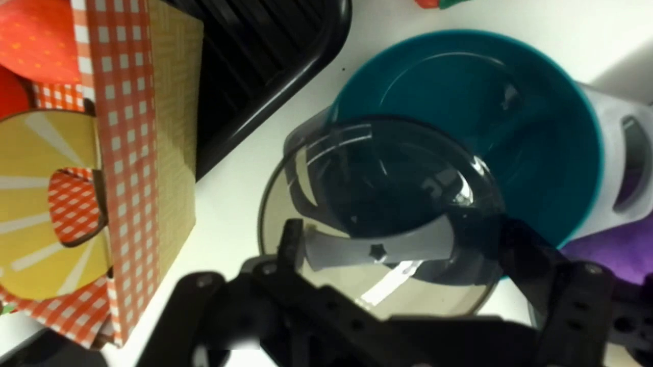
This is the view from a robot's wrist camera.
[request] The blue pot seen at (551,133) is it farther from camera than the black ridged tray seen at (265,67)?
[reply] No.
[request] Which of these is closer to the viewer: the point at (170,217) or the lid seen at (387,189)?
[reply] The lid seen at (387,189).
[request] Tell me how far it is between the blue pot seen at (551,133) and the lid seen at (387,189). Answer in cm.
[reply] 7.1 cm.
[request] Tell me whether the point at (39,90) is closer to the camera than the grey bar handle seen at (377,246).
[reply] No.
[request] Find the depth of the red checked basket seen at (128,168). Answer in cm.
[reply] 17.1 cm.
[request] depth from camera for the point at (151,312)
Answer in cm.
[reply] 37.8 cm.
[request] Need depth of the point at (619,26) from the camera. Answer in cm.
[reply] 19.0 cm.
